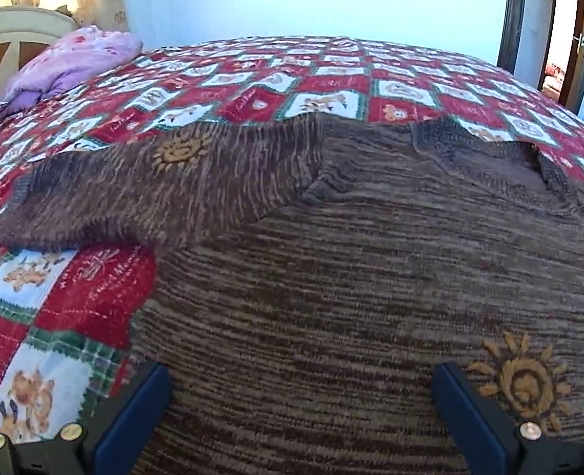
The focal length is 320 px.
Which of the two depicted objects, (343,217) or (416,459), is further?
(343,217)

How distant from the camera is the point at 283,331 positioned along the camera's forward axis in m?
0.119

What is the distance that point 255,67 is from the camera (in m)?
0.539

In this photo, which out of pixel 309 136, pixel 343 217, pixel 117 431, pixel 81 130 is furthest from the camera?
pixel 81 130

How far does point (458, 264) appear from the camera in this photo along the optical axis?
14.4 cm

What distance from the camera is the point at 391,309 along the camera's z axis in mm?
125

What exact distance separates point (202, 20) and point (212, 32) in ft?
0.428

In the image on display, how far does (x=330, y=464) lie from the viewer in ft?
0.265

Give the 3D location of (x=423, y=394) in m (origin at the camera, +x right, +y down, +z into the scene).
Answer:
(0.048, 0.056, 0.097)

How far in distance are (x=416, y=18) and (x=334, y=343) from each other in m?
2.298

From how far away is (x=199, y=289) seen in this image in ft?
0.441

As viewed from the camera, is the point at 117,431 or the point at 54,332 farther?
the point at 54,332

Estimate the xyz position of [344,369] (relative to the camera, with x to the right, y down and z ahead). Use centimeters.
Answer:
(1.9, 4.8, 10.6)

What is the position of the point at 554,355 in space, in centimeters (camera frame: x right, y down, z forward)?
(12.3, 5.1, 10.1)

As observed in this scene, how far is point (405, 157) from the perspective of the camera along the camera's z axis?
0.225 m

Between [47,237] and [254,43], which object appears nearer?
[47,237]

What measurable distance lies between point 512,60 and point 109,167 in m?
4.351

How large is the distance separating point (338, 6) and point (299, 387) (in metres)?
2.263

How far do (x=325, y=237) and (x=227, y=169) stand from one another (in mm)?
99

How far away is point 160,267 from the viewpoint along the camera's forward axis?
0.144m

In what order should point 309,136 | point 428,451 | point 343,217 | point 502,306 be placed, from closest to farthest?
point 428,451, point 502,306, point 343,217, point 309,136

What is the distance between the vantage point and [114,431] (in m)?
0.060

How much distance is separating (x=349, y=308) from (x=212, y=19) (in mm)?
2395
